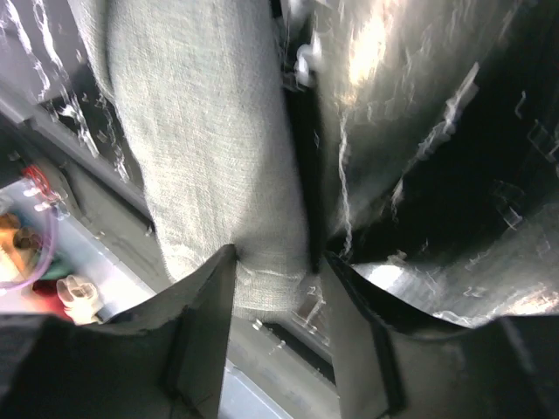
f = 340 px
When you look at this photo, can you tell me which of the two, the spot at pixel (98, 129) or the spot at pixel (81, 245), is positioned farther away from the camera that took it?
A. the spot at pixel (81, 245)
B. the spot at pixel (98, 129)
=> A.
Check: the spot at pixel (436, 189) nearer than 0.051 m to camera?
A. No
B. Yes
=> A.
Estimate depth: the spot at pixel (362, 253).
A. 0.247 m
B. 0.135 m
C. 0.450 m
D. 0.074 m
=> B.
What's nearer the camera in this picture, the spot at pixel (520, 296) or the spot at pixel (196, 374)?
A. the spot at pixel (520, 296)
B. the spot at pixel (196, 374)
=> B.
